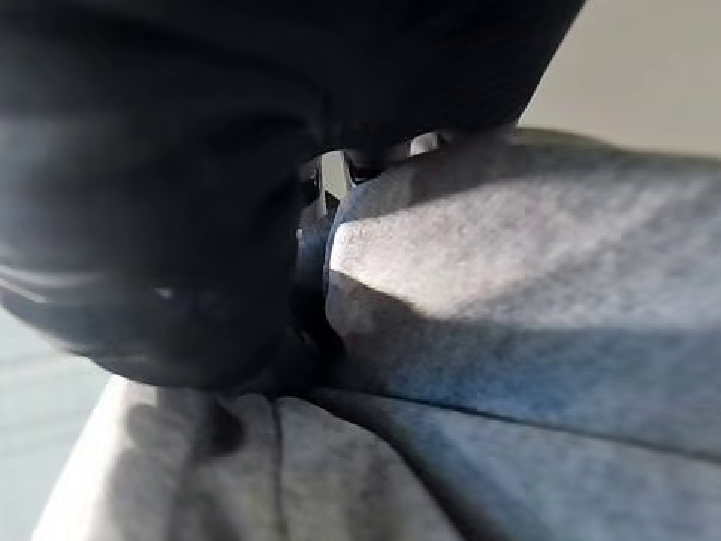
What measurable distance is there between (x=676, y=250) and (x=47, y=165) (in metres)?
0.078

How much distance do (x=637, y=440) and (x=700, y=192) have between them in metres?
0.033

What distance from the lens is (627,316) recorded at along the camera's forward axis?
70 millimetres

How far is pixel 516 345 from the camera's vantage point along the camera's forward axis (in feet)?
0.253

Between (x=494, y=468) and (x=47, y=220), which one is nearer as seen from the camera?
(x=47, y=220)

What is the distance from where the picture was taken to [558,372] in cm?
7.3

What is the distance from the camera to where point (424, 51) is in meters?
0.070

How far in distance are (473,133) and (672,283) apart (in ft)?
0.125

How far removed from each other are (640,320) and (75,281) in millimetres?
76

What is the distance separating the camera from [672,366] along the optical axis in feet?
0.213

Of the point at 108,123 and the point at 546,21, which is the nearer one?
the point at 108,123

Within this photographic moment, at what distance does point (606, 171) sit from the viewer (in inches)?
2.99

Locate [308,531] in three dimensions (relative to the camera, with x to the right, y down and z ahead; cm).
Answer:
(-0.7, 3.8, 6.6)

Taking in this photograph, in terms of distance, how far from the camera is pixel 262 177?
64 mm

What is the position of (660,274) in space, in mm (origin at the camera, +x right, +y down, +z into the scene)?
(40, 1, 69)

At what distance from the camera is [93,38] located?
44 mm

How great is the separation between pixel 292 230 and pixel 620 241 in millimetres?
48

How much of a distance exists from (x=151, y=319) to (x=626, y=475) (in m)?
0.067

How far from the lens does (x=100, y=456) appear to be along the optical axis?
0.066m

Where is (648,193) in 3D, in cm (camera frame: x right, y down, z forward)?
(4.0, -1.0, 7.2)
